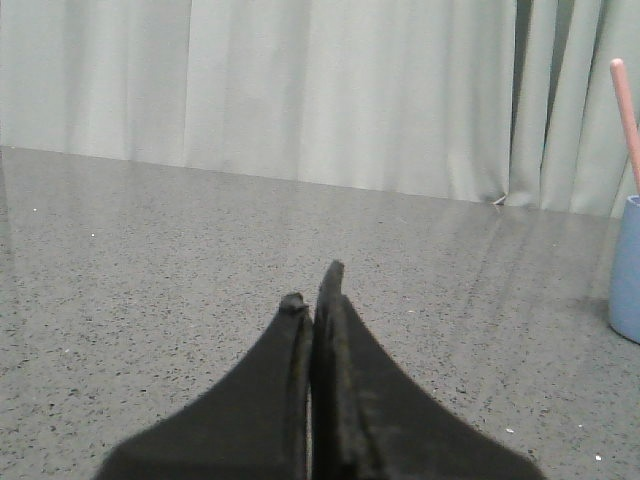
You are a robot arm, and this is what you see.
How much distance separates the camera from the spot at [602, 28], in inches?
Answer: 29.3 inches.
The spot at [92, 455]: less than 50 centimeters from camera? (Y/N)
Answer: Y.
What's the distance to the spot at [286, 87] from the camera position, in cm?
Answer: 75.8 centimeters.
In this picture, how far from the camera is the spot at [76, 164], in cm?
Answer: 73.7 centimeters.
